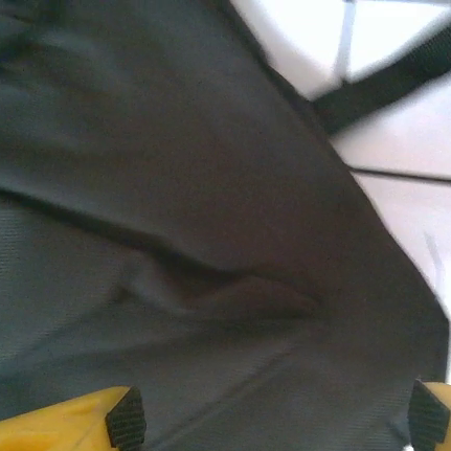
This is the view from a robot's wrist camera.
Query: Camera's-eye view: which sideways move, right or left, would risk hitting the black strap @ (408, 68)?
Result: right
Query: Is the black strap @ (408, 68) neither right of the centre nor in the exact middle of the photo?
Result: no
